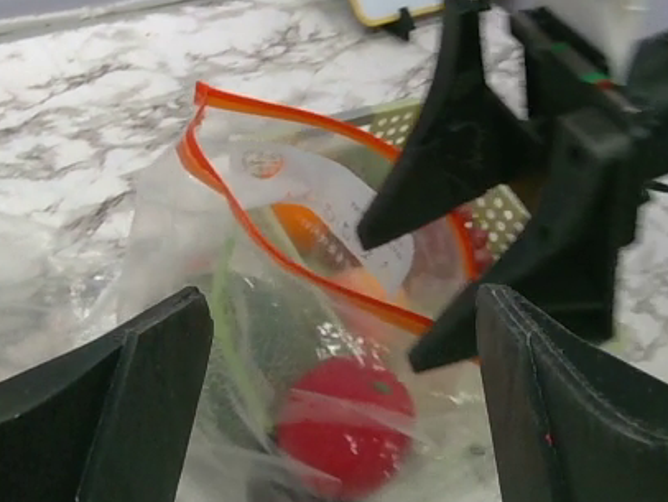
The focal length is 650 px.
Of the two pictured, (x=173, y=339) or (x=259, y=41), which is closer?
(x=173, y=339)

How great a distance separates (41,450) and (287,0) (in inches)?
31.23

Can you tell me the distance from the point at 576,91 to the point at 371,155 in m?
0.178

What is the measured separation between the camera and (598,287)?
9.05 inches

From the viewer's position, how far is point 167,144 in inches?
24.35

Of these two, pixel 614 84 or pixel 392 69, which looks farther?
pixel 392 69

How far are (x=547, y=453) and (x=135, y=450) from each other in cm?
6.3

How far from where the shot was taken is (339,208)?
34.8 cm

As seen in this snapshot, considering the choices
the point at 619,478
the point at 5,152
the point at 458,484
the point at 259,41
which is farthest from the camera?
the point at 259,41

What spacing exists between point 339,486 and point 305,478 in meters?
0.019

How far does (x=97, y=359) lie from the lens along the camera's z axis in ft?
0.328

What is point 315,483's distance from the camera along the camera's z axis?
1.159 ft

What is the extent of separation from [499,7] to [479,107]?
2.292 feet

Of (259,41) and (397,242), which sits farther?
(259,41)

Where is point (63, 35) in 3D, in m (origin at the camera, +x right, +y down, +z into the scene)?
(-0.282, -0.226, 0.677)

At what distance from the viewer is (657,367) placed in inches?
22.81

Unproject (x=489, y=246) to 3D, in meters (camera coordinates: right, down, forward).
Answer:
(0.141, -0.005, 0.575)

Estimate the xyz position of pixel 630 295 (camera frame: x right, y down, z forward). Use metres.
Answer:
(0.295, 0.044, 0.624)

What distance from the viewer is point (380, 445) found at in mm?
350

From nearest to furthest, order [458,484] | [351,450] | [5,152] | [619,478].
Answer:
[619,478] → [351,450] → [458,484] → [5,152]

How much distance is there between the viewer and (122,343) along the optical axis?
0.108 metres

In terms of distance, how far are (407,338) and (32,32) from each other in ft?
1.856

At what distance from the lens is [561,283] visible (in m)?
0.230
